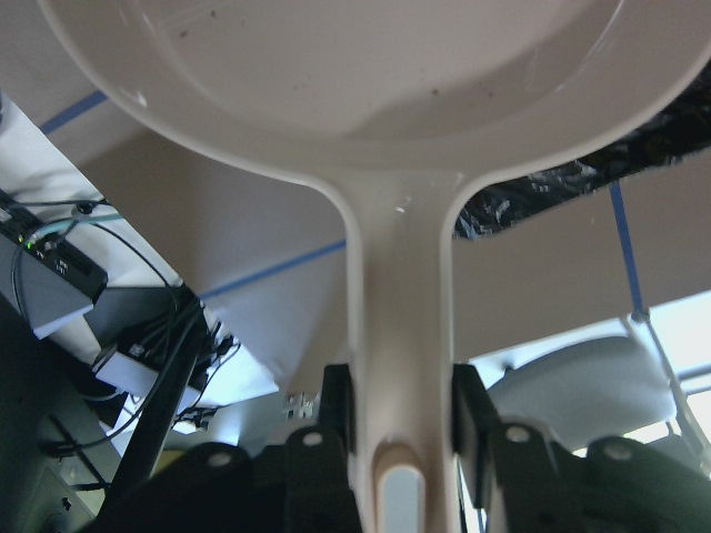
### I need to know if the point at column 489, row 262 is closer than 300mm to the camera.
no

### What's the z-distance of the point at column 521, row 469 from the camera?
The depth is 10cm.

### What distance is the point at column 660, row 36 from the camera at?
Its depth is about 17cm.

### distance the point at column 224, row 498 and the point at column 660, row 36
19cm or so.

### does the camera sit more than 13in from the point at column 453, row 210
no

